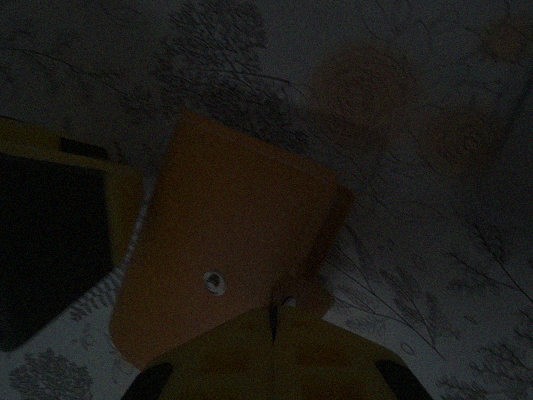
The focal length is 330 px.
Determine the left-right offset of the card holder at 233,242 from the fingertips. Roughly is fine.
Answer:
About 13 mm to the left, I think.
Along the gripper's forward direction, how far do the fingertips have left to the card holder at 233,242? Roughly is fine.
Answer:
I'd say 29 mm.
